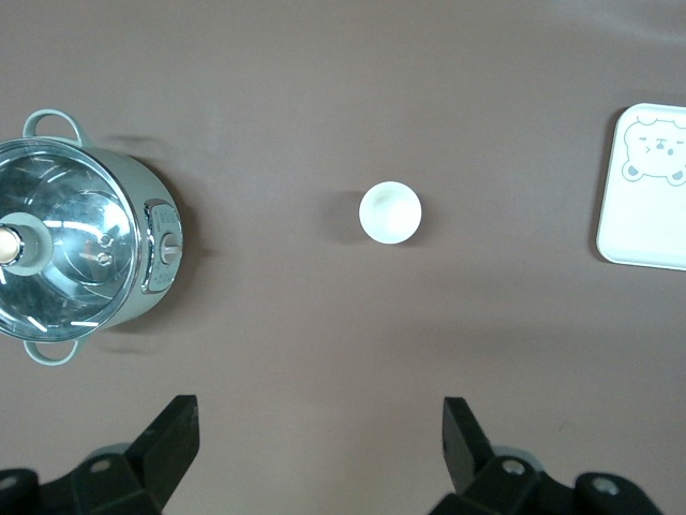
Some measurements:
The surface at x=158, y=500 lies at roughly 13 cm from the camera.
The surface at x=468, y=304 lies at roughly 61 cm from the camera.
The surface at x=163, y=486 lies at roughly 13 cm from the camera.
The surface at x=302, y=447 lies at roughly 64 cm from the camera.
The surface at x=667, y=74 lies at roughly 57 cm from the camera.
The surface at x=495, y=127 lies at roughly 58 cm from the camera.
